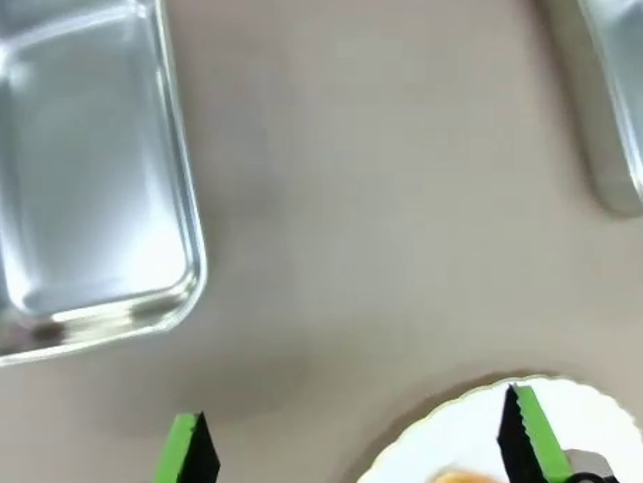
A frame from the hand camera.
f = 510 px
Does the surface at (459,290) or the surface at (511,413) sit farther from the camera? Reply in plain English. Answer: The surface at (459,290) sits farther back.
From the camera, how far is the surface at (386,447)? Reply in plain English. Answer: Close to 26.2 centimeters.
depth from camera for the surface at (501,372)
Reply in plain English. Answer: Estimated at 27.3 centimeters.
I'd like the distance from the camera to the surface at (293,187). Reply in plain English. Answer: That's 25.9 centimeters.
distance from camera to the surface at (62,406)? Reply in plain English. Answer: Depth: 23.7 centimeters.
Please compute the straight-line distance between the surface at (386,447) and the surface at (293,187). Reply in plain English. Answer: approx 14.8 centimeters
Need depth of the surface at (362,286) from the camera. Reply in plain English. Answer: Around 26.3 centimeters.
